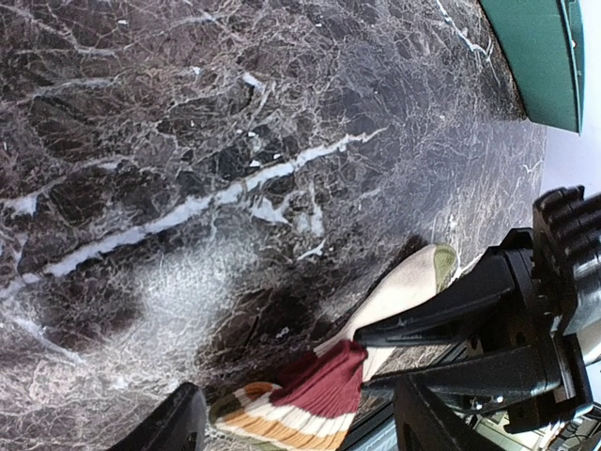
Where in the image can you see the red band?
(324, 385)

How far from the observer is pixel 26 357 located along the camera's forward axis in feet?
0.28

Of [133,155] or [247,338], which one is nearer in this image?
[133,155]

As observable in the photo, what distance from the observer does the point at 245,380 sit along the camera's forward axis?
6.14 inches

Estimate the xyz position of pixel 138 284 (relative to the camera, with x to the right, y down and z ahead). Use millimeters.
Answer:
(-58, 22, 111)

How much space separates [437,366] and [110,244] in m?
0.13

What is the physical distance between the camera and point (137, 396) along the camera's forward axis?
119mm

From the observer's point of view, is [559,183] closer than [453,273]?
No

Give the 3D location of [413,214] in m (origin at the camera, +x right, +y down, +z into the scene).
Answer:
(0.083, -0.008, 0.212)

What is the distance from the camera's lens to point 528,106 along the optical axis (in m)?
0.33

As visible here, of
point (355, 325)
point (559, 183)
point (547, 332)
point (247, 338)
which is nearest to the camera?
point (547, 332)

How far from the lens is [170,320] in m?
0.12

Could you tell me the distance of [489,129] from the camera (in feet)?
0.89

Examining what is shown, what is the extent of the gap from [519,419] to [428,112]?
199 mm

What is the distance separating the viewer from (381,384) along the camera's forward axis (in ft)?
0.40

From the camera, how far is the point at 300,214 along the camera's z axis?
15.1 centimetres

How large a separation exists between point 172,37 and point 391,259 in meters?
0.18

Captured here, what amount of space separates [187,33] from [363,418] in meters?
0.31
